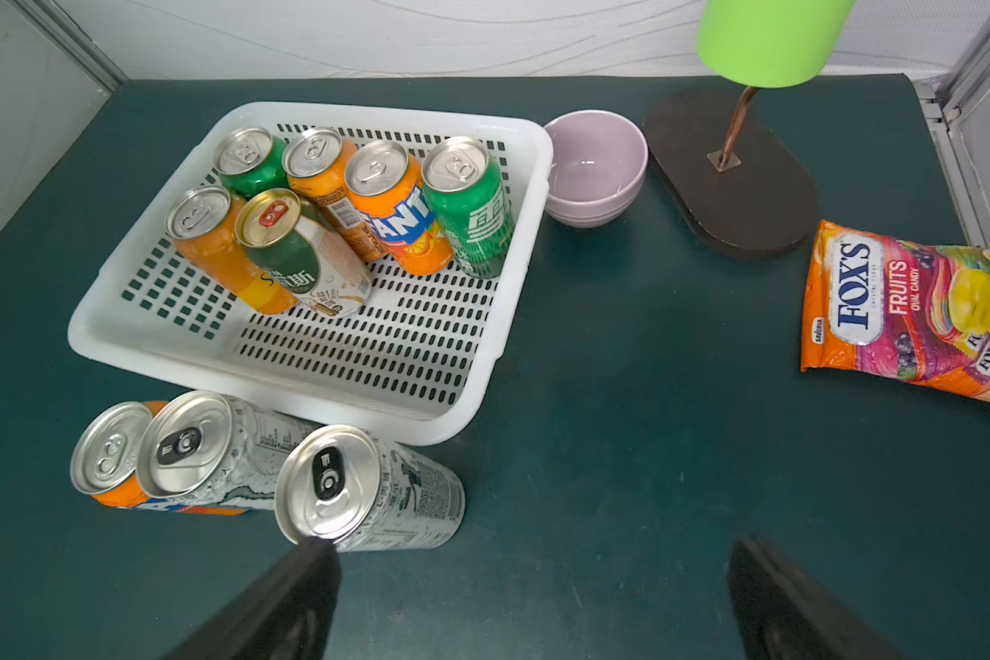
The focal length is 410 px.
### Considering only the white Monster can near (368, 495) and the bright green can near (466, 195), is the bright green can near (466, 195) in the background or the foreground?
the background

### If the white Monster can near (368, 495) were moved to exactly where the orange can near (385, 183) is, would it look bigger in the photo?
no

